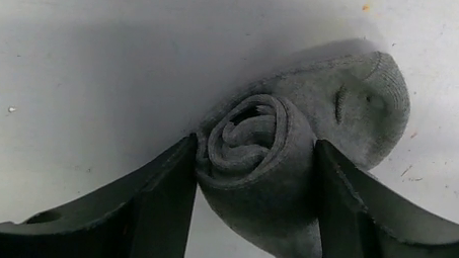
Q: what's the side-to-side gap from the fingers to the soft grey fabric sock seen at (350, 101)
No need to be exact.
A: 4 cm to the right
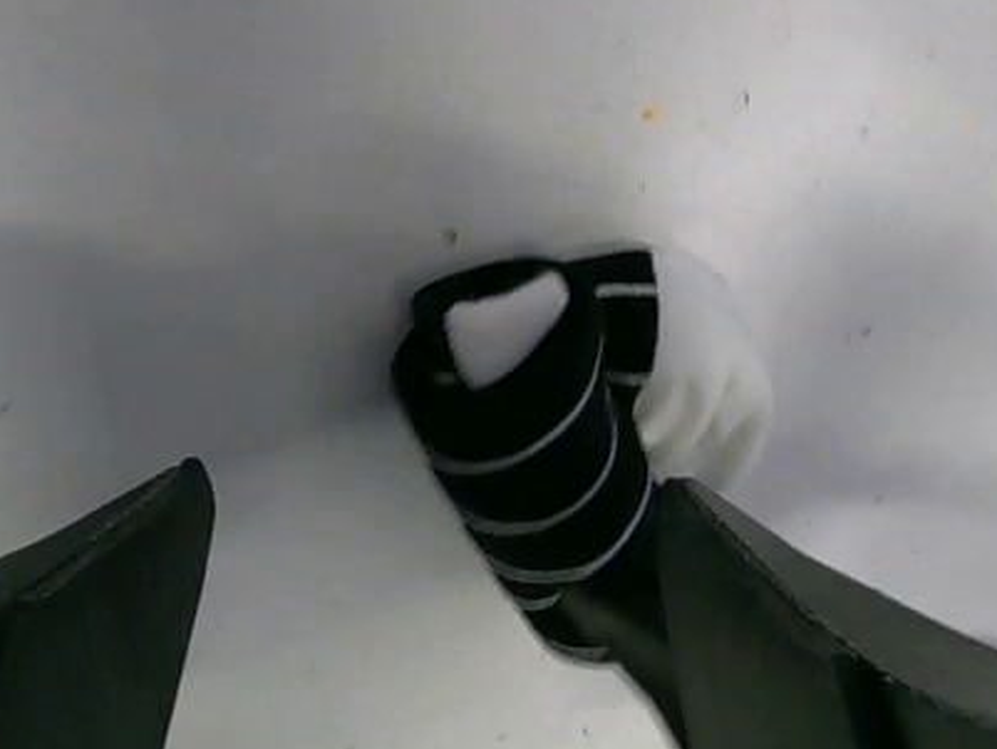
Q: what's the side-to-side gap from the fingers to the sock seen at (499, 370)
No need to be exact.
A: 1 cm to the right
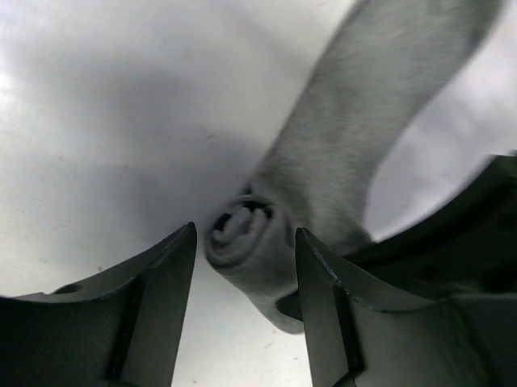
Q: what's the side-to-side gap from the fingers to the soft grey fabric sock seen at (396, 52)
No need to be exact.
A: 8 cm to the right
